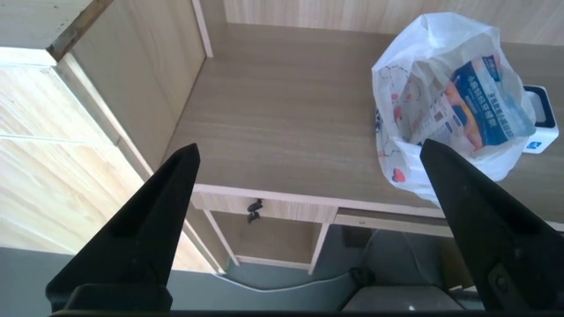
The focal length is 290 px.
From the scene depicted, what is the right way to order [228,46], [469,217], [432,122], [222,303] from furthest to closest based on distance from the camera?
[222,303] > [228,46] > [432,122] > [469,217]

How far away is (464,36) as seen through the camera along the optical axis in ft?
1.623

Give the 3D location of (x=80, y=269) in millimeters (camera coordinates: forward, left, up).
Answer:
(70, 48, -25)

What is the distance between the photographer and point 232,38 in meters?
0.687

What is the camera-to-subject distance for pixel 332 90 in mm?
597

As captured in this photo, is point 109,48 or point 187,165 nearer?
point 187,165

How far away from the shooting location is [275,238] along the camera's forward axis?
3.372ft

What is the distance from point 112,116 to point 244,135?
0.732 feet

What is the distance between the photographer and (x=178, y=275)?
1083mm

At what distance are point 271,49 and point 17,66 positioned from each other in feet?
1.585

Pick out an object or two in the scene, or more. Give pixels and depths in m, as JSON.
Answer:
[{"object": "bag", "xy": [448, 106], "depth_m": 0.444}]

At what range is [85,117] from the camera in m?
0.334

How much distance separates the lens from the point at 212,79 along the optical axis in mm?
609

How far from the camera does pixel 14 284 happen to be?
111.9 centimetres

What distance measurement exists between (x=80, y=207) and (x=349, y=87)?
1.985ft

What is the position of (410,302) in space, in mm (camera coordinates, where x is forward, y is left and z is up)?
(1011, -450, -480)

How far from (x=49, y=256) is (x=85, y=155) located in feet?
3.586

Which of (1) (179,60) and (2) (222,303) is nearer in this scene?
(1) (179,60)
